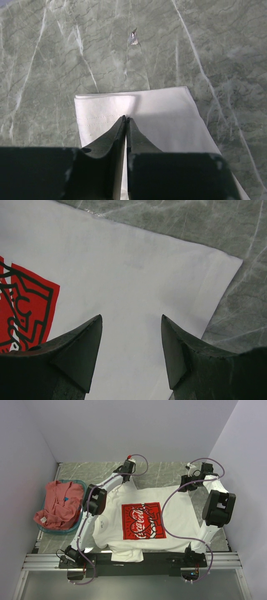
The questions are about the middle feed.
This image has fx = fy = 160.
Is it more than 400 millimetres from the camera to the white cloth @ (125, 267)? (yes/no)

No

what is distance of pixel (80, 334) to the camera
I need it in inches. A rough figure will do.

4 inches

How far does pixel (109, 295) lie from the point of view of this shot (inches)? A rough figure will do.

9 inches

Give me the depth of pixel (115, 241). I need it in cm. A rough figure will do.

22 centimetres

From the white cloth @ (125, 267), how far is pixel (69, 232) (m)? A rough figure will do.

0.10 metres

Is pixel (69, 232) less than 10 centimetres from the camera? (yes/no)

No

